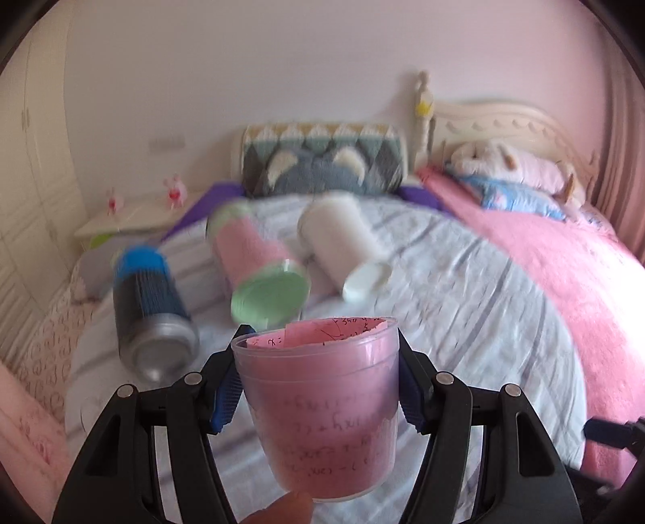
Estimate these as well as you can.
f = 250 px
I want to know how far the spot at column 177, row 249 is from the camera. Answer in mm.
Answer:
Roughly 295 mm
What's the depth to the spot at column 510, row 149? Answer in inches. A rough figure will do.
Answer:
Roughly 31 in
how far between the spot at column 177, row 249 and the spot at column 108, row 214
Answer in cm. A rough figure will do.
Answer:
Roughly 133 cm
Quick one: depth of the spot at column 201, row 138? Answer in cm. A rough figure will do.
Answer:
Roughly 104 cm
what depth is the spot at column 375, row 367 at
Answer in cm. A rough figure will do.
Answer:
Roughly 7 cm
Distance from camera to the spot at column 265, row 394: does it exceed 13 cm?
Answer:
Nope
